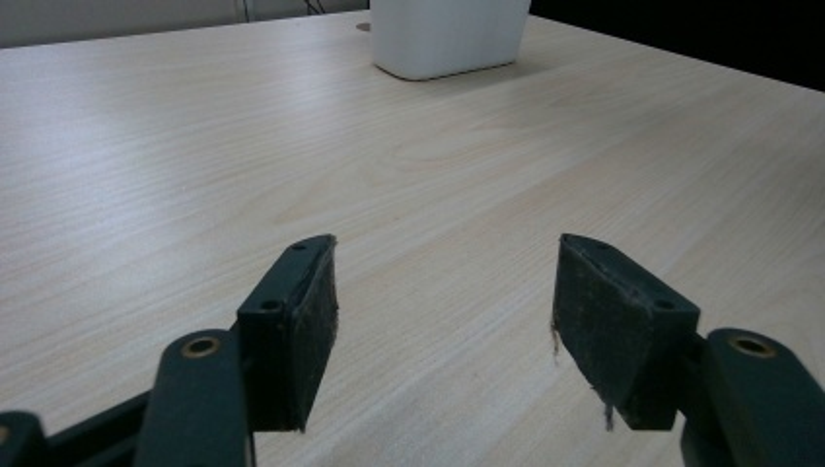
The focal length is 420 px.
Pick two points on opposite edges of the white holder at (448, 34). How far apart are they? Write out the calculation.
Physical size ≈ 13.7 cm
Edge pixels: (372, 40), (520, 40)
Size in the image = 520 − 372 = 148 px
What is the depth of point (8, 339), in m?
0.14
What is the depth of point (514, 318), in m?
0.16
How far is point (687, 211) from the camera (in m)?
0.23
